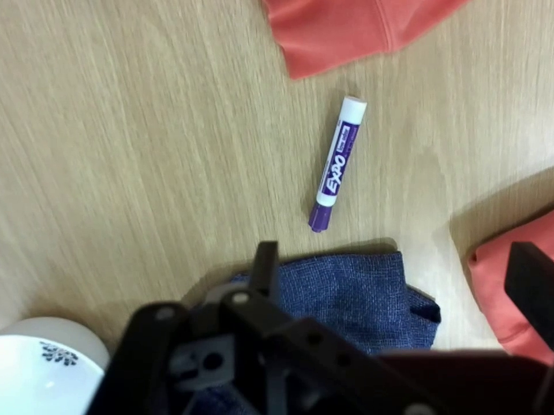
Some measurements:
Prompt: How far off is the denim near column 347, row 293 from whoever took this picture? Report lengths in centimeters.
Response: 40.6cm

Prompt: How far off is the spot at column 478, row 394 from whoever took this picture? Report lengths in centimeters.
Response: 8.1cm

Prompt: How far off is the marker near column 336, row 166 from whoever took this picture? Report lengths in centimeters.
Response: 33.6cm

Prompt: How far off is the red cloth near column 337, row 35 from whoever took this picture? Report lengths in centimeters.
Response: 30.0cm

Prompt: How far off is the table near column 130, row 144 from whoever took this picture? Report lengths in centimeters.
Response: 34.8cm

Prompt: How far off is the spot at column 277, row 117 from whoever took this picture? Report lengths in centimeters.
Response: 33.8cm

